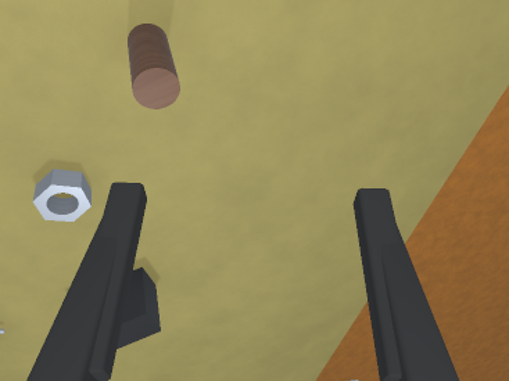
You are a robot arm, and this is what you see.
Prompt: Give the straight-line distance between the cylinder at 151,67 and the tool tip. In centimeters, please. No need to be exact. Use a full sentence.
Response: The cylinder at 151,67 is located 18 cm from the end effector's fingertips.

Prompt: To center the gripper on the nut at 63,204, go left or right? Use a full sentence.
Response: To bring the tool in line with the nut at 63,204, nudge it left.

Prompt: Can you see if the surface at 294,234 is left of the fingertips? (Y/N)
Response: N.

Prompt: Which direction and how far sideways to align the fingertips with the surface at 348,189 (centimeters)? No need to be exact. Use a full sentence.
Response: Relative to the jaws, the side-to-side position of the surface at 348,189 is 10 cm right.

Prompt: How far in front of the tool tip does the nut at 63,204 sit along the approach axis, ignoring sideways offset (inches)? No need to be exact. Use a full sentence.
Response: The nut at 63,204 lies ahead of the gripper tips, along the gripper axis, by 6 in.

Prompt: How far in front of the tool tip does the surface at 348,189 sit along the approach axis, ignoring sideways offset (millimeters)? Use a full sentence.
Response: In the gripper's forward direction, the gap from the tips to the surface at 348,189 measures 214 mm.

